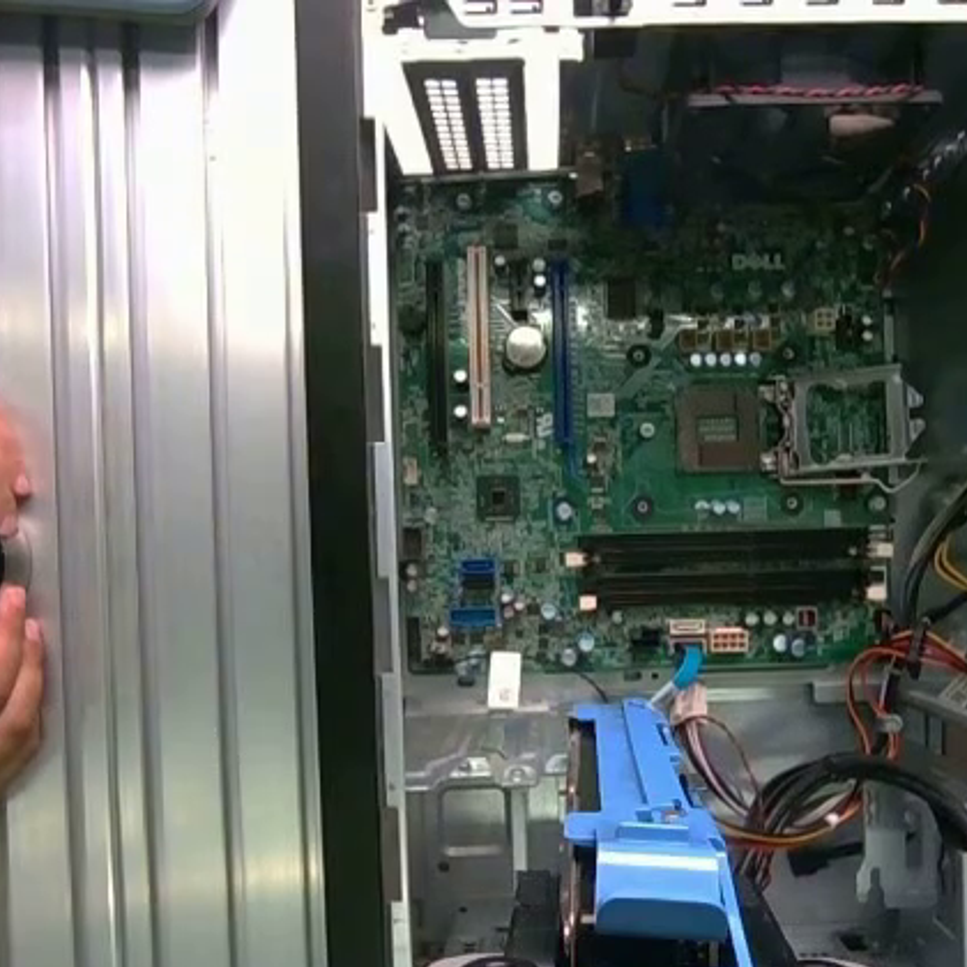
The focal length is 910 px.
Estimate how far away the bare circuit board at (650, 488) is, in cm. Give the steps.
Real size ≈ 21.4 cm
Endpoints: (644, 230), (655, 663)
Size in pixels = sqrt((655 - 644)^2 + (663 - 230)^2) = 433 px
Distance from the camera = focal length * real size / size in pixels = 910 * 21.4 / 433 = 45.0 cm
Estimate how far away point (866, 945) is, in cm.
46.7
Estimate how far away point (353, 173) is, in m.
0.294
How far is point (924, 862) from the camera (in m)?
0.417
